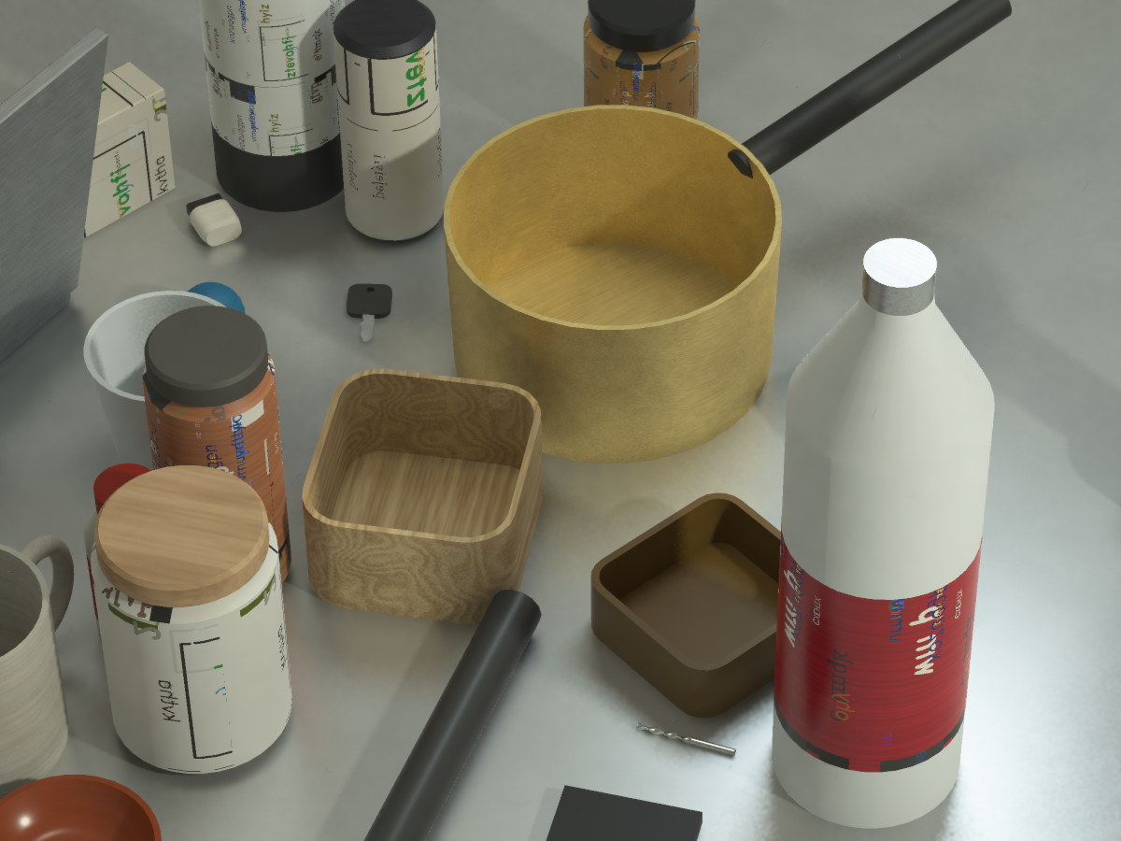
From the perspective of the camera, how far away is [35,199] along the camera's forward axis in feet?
6.167

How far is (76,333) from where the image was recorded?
6.488 feet

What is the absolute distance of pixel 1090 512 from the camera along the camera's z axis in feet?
6.158

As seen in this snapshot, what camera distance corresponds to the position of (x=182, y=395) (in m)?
1.734

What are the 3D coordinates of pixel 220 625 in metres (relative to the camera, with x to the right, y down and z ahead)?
(-0.152, 0.092, 1.690)

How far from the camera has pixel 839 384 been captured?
5.158ft

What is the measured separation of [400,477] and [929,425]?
403 mm

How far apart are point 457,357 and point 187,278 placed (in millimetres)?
167

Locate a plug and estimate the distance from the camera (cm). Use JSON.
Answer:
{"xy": [214, 220], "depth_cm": 201.9}

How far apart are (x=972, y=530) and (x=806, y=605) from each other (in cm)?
8.2

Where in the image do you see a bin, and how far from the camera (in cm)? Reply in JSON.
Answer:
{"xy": [422, 494], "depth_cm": 188.7}

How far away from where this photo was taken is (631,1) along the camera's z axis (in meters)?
1.992

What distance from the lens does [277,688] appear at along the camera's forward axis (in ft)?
5.746

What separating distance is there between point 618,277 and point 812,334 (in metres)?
0.108

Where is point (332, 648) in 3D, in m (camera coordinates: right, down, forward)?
(-0.110, 0.109, 1.819)

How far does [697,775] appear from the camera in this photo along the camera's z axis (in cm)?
175.9

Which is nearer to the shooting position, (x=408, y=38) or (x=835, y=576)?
(x=835, y=576)

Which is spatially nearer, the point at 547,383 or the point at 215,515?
the point at 215,515
